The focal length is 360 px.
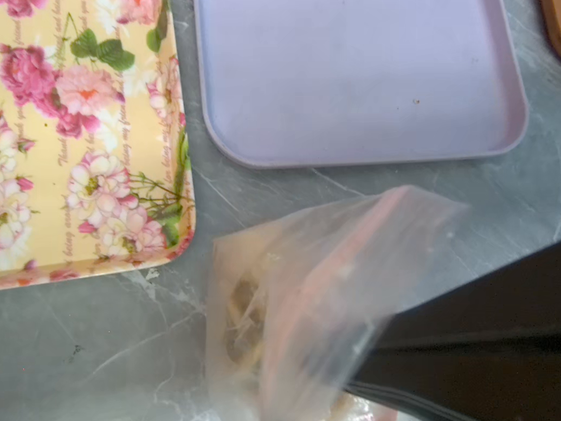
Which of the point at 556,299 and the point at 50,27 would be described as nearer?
the point at 556,299

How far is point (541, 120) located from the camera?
0.29 meters

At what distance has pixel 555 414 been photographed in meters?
0.07

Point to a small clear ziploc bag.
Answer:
[307,284]

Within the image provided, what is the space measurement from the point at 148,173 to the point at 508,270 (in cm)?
18.1

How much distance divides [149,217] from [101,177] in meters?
0.04

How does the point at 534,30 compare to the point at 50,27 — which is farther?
the point at 534,30

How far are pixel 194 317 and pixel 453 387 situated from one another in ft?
0.48

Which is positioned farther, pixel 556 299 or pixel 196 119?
pixel 196 119

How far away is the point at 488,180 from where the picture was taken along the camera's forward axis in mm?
269

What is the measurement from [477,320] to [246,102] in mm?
186

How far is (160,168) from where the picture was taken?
0.696 ft

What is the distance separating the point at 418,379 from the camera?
3.52 inches

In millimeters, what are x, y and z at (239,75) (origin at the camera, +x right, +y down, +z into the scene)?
(-28, -80, 239)

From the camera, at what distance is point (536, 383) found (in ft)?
0.25

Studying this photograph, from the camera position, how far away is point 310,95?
0.815ft

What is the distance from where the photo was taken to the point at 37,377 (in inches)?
6.79

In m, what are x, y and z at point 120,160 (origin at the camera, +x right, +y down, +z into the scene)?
(-0.094, -0.027, 0.207)
